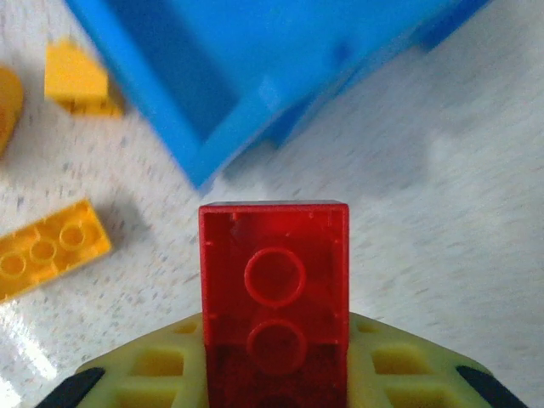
the depth at the surface at (240, 90) (centimetres)? A rough figure will do.
It's roughly 22 cm from the lens.
Would the surface at (327, 88) be farther from the viewpoint than the surface at (400, 99)? (Y/N)
N
Now find how far the surface at (258, 289) is from the surface at (327, 88). Use centimetres. A rough figure will do.
Just about 9 cm.
Would the surface at (258, 289) be more than 10 cm from the camera in this shot? (Y/N)
N
40 cm — is the surface at (399, 102) closer than that to the camera? (Y/N)
Y
The surface at (521, 89) or the surface at (192, 358): which one is nearer the camera?
The surface at (192, 358).
The surface at (240, 90) from the surface at (521, 89), distance (centimetres)? A rough figure will do.
About 21 cm, straight-line.
